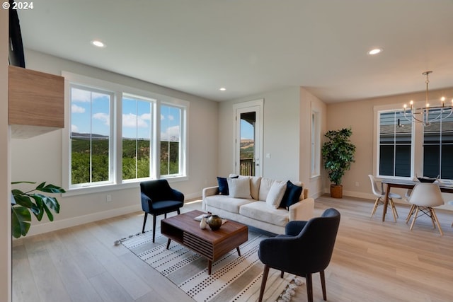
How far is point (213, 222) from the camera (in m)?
2.398
